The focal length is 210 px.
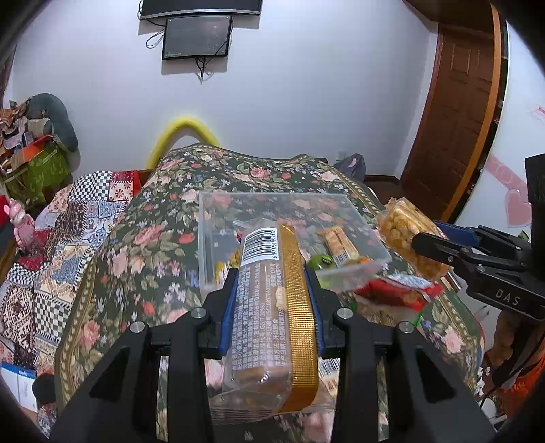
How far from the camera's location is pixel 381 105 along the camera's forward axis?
1.481 metres

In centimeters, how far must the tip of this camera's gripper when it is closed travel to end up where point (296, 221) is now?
26.1

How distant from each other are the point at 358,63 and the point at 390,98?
0.493 metres

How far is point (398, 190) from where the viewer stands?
1.987 metres

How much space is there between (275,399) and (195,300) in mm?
219

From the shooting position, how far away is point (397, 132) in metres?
1.723

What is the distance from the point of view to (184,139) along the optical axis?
1251 millimetres

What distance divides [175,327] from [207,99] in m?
1.401

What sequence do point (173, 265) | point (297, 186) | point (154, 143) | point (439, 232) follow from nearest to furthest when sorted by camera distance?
point (439, 232), point (173, 265), point (297, 186), point (154, 143)

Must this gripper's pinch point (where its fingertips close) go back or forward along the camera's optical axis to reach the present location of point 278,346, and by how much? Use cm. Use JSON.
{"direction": "back", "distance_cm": 6.1}

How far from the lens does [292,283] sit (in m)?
0.099

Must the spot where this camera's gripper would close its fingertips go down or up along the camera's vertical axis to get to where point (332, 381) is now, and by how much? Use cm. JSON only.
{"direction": "down", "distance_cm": 12.6}

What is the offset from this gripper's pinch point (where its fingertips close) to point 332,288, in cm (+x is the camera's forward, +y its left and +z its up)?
(13.6, -8.2, -5.8)

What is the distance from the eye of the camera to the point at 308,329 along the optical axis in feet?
0.253

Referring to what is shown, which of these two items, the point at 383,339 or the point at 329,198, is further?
the point at 329,198

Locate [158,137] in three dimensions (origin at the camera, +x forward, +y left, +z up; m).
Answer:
(1.183, 0.770, 0.557)

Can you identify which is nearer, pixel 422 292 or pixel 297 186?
pixel 422 292

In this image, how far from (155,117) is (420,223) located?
1.459 m

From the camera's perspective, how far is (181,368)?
4.9 centimetres

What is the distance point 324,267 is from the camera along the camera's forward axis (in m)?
0.279

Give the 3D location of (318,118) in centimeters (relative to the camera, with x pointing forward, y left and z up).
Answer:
(144.6, -35.0, 78.2)

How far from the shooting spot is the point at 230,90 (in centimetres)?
114.9

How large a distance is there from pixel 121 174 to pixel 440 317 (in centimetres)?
109.2

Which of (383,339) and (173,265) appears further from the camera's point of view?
(173,265)

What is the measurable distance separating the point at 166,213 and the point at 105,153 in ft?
4.255

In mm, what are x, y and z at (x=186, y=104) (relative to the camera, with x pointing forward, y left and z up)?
(1113, 558, 739)

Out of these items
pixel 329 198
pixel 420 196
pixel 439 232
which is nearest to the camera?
pixel 439 232
